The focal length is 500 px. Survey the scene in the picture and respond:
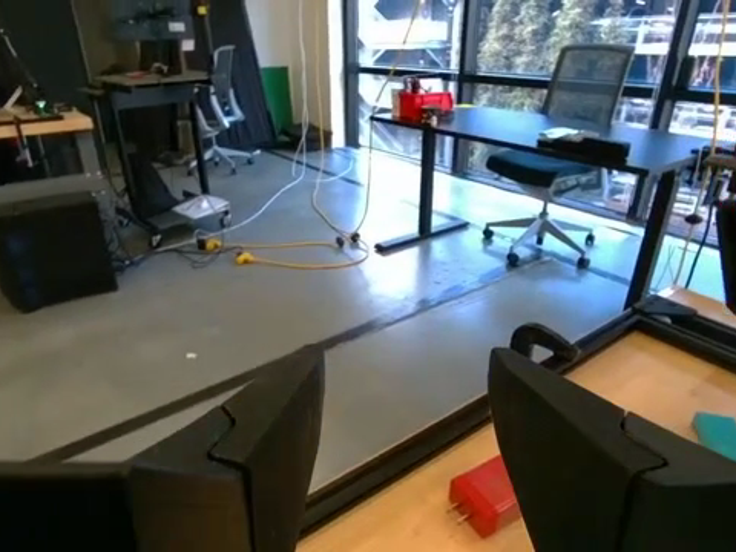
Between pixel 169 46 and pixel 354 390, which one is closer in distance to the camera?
pixel 354 390

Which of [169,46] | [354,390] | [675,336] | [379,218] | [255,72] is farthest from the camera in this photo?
[255,72]

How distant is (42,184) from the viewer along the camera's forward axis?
236.5cm

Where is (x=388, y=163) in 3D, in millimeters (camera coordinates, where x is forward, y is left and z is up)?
(4714, -193, 1064)

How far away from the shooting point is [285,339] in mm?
2186

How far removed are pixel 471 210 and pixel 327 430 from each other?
235.9cm

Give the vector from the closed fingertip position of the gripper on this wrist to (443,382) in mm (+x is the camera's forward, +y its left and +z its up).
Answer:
(1801, -283, -390)

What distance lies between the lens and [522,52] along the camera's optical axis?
12.342 ft

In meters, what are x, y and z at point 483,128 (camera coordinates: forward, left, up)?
(2.391, -0.553, 0.708)

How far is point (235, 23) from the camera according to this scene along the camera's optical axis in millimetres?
4709

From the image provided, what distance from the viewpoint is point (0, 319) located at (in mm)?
2316

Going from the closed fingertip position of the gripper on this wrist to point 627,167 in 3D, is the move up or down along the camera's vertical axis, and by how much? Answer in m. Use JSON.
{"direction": "up", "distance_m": 0.394}

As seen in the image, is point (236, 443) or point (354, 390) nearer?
point (236, 443)

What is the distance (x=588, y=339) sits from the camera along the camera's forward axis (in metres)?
0.620

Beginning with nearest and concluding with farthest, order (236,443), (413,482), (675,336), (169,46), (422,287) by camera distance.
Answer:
(236,443)
(413,482)
(675,336)
(422,287)
(169,46)

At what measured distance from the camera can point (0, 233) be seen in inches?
85.90

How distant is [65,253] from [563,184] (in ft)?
8.424

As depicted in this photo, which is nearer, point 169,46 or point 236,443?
point 236,443

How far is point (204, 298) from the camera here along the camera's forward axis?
2.515m

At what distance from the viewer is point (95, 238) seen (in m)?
2.439

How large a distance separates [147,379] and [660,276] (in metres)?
2.405

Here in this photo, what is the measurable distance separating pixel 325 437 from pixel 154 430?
0.593 m

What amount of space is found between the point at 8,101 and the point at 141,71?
2.402 ft

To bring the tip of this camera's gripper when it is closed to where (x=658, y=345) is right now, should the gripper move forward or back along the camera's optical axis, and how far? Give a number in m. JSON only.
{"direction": "forward", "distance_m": 0.528}

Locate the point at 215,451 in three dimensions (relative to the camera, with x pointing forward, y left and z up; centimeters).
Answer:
(6.0, 1.9, -2.2)

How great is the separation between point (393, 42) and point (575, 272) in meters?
2.976

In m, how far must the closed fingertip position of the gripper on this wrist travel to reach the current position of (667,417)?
0.526
